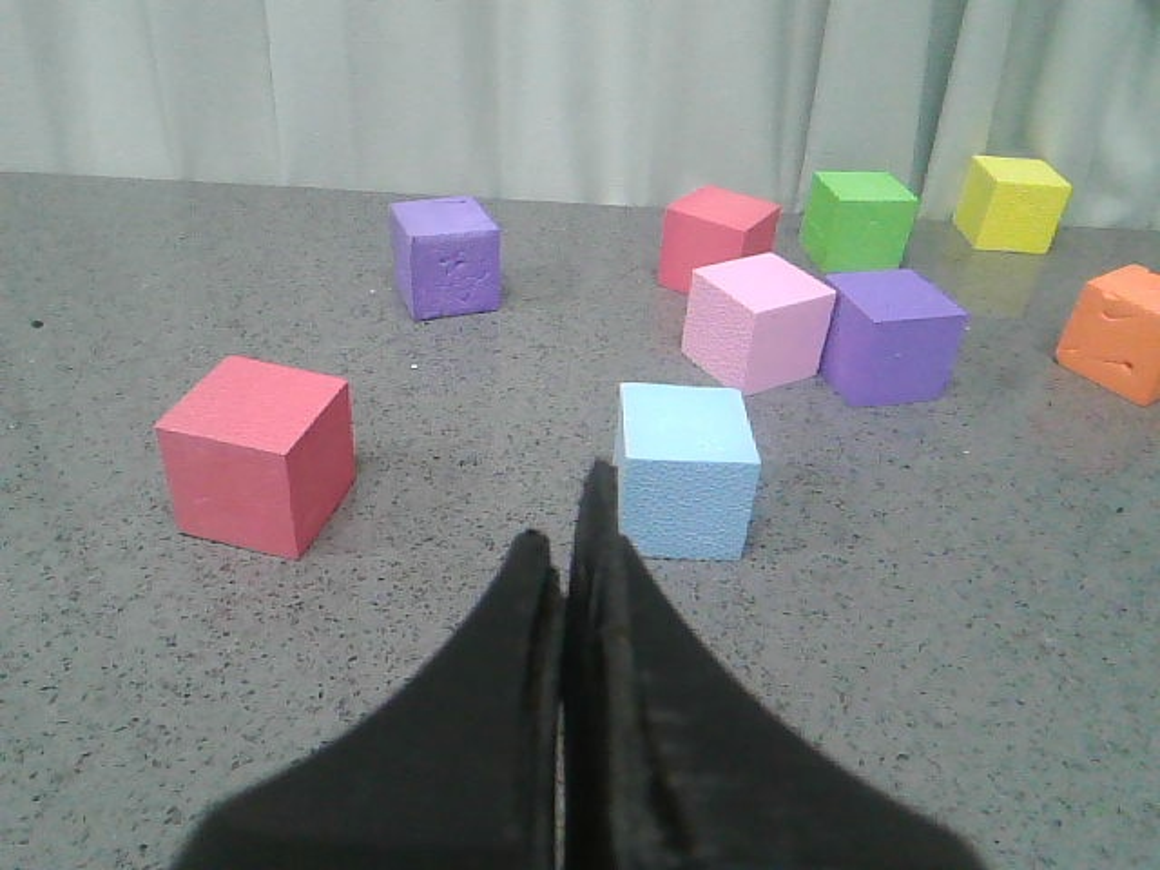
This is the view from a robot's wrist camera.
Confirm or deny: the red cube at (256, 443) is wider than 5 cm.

yes

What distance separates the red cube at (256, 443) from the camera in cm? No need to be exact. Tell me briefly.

Maybe 37 cm.

